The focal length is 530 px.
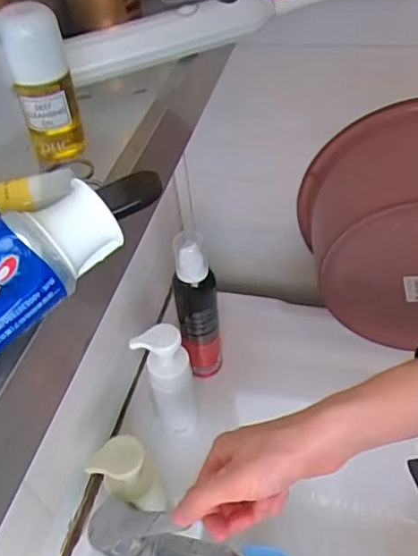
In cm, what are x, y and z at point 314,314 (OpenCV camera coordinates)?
(14.4, 5.0, 72.8)

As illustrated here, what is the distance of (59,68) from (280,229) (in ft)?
1.651

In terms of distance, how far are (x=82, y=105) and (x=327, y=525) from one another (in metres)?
0.559

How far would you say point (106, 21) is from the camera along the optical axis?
0.377 m

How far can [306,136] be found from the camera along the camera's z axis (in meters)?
0.632

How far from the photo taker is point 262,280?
32.42 inches

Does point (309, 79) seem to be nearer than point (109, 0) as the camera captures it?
No

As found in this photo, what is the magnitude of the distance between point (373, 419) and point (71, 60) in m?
0.309

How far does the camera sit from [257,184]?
67.1cm

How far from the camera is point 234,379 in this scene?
27.80 inches

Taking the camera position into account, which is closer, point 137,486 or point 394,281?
point 137,486

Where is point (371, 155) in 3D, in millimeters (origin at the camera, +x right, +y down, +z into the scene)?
(188, -142, 624)

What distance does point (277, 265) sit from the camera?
79.5 centimetres

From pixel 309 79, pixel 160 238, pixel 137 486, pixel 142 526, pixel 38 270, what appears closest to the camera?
pixel 38 270

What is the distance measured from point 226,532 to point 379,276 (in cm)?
32.6

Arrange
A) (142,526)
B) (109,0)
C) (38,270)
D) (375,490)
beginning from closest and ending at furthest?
1. (38,270)
2. (109,0)
3. (142,526)
4. (375,490)

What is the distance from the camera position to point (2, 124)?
26.4 cm

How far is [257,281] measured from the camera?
0.827 m

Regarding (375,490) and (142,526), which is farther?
(375,490)

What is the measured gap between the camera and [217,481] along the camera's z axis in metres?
0.391

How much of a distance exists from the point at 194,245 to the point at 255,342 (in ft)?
0.764

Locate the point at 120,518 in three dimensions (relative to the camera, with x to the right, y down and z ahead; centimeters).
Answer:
(-7.6, 20.7, 45.3)

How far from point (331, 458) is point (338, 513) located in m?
0.319
